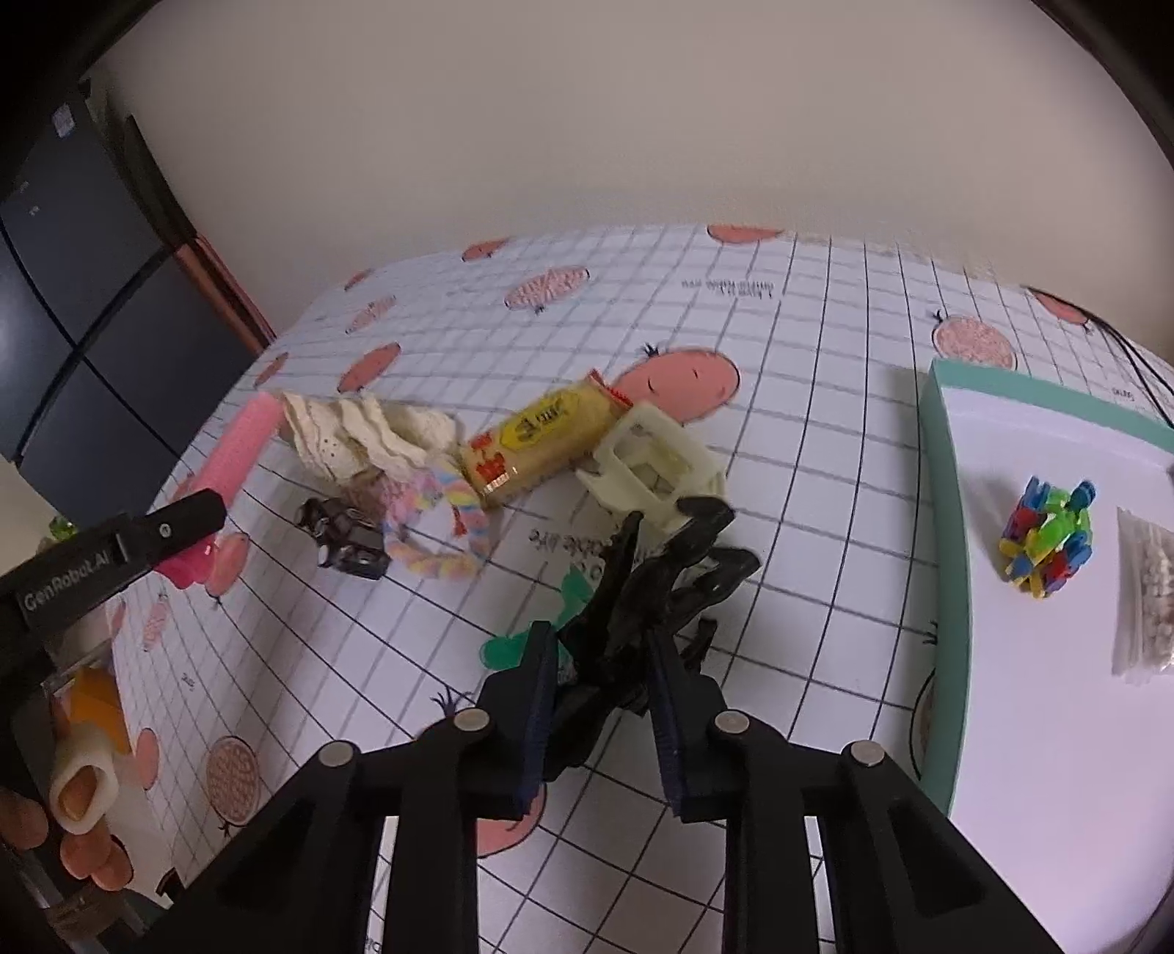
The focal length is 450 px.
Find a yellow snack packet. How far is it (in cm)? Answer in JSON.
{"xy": [544, 441], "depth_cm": 20.0}
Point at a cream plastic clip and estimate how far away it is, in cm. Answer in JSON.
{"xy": [654, 463], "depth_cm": 17.5}
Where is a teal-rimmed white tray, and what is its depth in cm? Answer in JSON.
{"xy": [947, 514], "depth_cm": 13.4}
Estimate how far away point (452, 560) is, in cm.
20.8
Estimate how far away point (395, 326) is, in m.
0.398
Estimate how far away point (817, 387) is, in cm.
20.5
